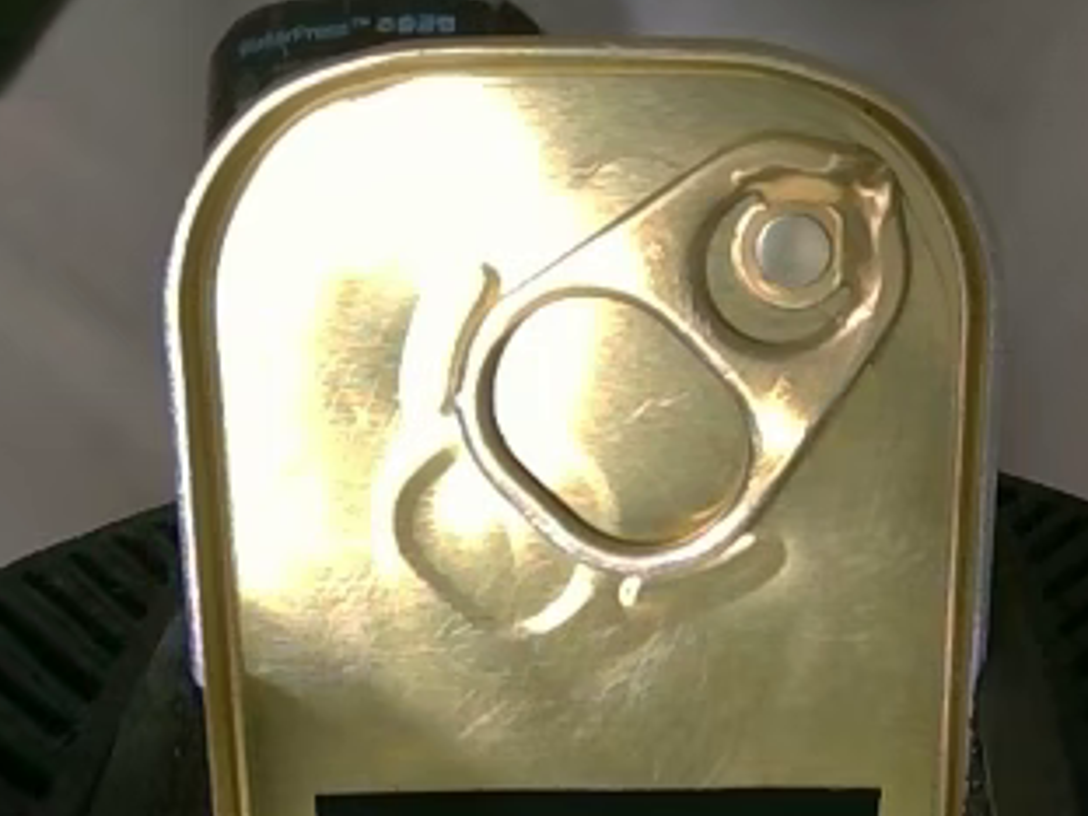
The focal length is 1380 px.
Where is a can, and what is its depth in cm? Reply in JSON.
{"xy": [578, 351], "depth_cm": 9.0}
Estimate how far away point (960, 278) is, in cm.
9.0
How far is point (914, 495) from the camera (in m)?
0.09
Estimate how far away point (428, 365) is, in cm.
9.0
